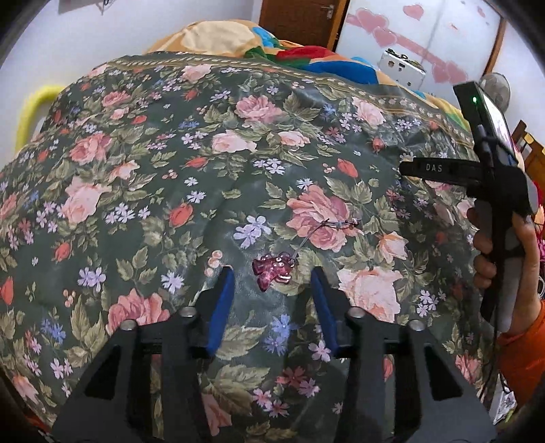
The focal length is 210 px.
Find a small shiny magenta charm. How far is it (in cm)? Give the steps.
Location: (273, 268)
Edges: (272, 255), (282, 283)
Size in the image = sqrt((282 - 272)**2 + (283 - 255)**2) = 30 px
Actual size ~ 1.9 cm
Distance from the camera = focal length * actual size / size in the image = 210 * 1.9 / 30 = 13.3 cm
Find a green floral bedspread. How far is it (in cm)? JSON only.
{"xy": [170, 177], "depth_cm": 16.8}
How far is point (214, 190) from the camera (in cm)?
16.4
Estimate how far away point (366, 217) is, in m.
0.17
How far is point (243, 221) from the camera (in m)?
0.15
